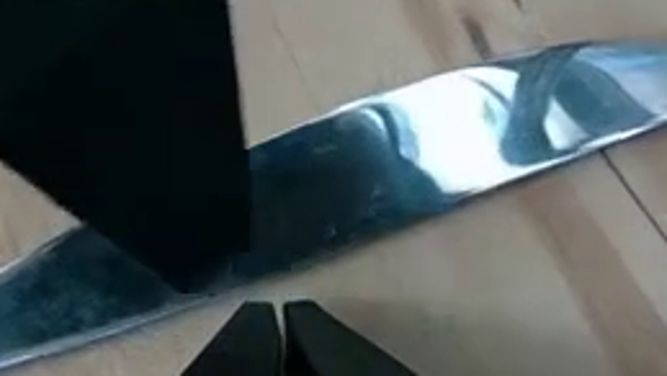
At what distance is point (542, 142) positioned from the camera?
0.395ft

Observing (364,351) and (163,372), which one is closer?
(364,351)

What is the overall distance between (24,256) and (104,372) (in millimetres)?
23

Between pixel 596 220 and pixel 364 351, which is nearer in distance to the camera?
pixel 364 351

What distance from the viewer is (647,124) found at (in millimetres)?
120

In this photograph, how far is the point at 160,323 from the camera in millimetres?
122

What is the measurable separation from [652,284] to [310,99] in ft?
0.177

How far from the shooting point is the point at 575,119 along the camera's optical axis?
120mm

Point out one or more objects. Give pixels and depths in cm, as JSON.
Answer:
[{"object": "silver knife", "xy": [418, 158], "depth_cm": 12.2}]

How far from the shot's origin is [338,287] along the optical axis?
0.396ft

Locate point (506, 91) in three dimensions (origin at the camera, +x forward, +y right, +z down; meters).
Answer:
(0.123, 0.024, -0.014)

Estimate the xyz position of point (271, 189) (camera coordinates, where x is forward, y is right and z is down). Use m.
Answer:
(0.123, -0.009, 0.000)

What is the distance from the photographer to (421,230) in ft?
0.394

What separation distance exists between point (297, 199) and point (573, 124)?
39 mm

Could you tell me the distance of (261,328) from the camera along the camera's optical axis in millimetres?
94

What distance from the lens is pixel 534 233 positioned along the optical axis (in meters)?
0.118
